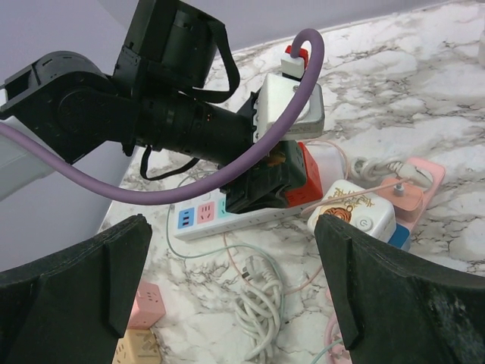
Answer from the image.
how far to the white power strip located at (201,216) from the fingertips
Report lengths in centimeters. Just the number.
36
